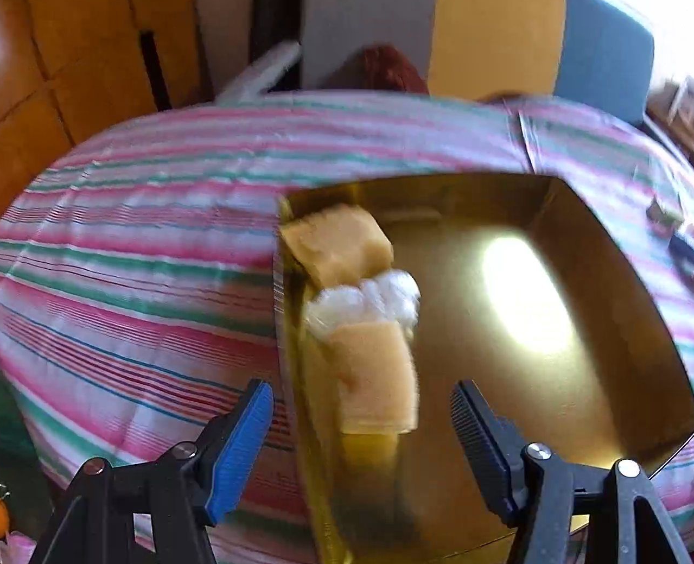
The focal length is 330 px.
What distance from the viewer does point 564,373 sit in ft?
0.687

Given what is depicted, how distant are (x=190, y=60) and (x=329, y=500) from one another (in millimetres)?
1383

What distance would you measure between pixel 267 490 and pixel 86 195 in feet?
1.552

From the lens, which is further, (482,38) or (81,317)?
(482,38)

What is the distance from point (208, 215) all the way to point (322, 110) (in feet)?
0.782

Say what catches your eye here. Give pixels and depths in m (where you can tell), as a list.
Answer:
- crumpled clear plastic bag (368, 304)
- yellow sponge (379, 377): 0.152 m

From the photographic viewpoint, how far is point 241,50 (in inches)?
41.15

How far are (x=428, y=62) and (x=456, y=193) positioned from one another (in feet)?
2.406

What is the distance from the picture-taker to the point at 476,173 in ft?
0.900

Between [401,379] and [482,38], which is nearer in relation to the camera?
[401,379]

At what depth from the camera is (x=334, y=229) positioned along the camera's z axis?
245 millimetres

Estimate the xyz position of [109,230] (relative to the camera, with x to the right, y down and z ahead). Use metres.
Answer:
(-0.283, -0.064, 0.321)

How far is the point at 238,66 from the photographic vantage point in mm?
1097

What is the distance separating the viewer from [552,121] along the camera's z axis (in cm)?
41.3

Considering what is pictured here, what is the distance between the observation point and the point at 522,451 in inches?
2.85

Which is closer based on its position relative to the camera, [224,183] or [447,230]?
[447,230]

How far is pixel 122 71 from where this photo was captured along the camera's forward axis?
2.198ft

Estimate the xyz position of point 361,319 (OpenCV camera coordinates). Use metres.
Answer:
(0.008, 0.022, 0.196)
